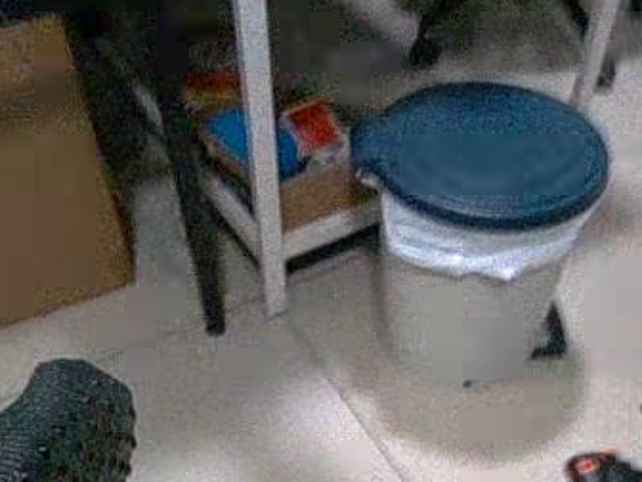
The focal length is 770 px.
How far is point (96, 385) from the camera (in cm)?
9.0
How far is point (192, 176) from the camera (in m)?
0.89
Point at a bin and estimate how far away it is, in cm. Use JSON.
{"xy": [486, 175], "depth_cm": 76.7}
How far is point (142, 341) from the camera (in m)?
1.05
